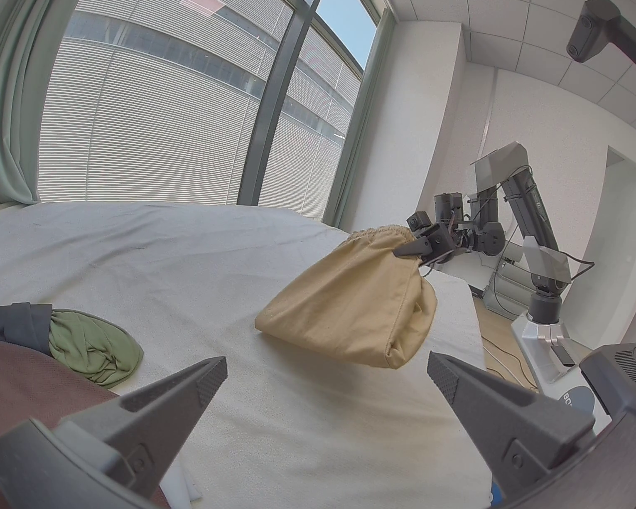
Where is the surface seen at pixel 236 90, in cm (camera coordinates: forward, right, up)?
(115.5, -54.4, 107.9)

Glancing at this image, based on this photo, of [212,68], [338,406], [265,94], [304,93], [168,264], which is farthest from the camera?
[304,93]

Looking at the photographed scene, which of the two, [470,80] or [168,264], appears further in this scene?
[470,80]

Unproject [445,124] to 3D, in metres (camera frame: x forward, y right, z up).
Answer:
(1.802, 1.316, 1.350)

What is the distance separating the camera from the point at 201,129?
109.8 centimetres

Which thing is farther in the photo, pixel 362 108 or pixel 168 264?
pixel 362 108

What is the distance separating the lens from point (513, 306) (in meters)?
1.819

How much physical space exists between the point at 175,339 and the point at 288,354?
0.178 meters

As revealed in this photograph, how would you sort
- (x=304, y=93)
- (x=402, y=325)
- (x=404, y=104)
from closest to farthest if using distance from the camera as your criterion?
(x=402, y=325), (x=304, y=93), (x=404, y=104)

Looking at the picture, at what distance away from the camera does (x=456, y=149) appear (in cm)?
218.2

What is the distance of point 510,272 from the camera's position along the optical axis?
5.940ft

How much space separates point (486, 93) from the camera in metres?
1.838

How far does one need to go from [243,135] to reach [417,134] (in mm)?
1611

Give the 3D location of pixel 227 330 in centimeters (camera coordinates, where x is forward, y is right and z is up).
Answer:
(33.5, -15.2, -12.7)

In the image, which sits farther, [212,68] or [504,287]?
[504,287]

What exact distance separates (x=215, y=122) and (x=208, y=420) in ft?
4.895

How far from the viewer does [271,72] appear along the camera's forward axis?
125.2cm

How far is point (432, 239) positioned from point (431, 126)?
2.096 m

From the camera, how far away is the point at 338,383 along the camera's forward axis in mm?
298

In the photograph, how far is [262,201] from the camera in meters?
1.664

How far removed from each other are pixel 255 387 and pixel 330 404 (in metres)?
0.105

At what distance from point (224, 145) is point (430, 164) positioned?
1.795 metres

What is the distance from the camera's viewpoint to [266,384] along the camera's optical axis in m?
0.264
